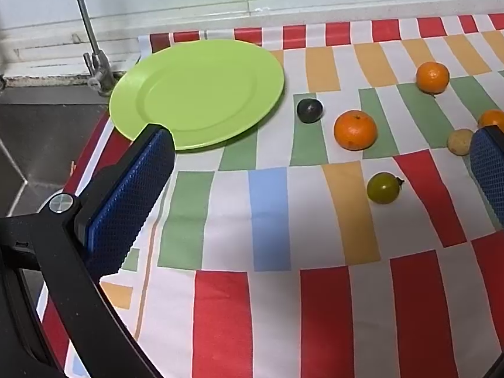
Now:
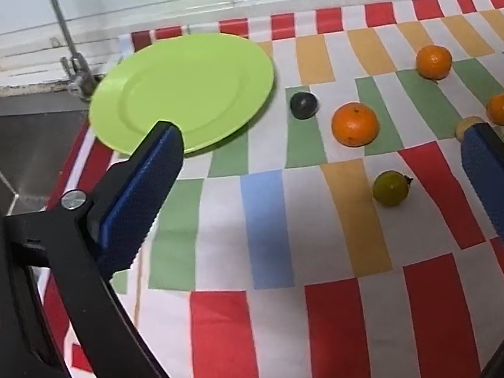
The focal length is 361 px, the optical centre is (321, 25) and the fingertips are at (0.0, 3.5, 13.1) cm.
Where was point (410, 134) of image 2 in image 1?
[405, 141]
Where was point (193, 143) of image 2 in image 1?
[204, 140]
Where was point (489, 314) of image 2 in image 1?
[468, 307]
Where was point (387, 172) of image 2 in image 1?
[380, 174]
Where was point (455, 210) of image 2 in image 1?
[440, 212]
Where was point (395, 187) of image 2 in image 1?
[387, 188]
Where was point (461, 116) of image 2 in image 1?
[454, 128]
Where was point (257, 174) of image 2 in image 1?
[263, 170]
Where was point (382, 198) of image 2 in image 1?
[375, 197]
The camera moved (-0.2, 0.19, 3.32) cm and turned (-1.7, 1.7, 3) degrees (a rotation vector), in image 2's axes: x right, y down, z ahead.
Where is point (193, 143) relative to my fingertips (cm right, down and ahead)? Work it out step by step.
In image 1: (204, 140)
Lens distortion: too large to triangulate
Estimated depth ≈ 30.1 cm
Right of the camera ≈ -11.7 cm
Down from the camera ≈ 10.7 cm
From the fingertips = (right, down, depth) − fingertips = (-11.7, 10.7, 30.1) − (0.0, 3.5, 13.1) = (-11.7, 7.2, 17.0) cm
Between the fingers? no
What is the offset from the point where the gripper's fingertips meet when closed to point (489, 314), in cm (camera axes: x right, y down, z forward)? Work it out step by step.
In image 1: (468, 307)
Lens distortion: too large to triangulate
Estimated depth ≈ 15.8 cm
Right of the camera ≈ 10.9 cm
Down from the camera ≈ 18.8 cm
From the fingertips = (right, down, depth) − fingertips = (10.9, 18.8, 15.8) − (0.0, 3.5, 13.1) = (10.9, 15.3, 2.7) cm
Between the fingers? no
